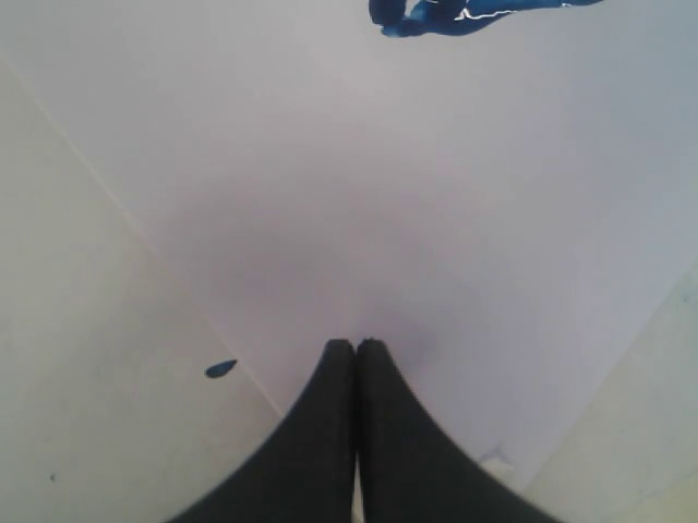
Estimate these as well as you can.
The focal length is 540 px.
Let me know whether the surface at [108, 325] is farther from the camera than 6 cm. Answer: yes
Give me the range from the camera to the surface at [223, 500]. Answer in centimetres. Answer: 6.3 cm
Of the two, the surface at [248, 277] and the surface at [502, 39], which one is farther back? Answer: the surface at [502, 39]
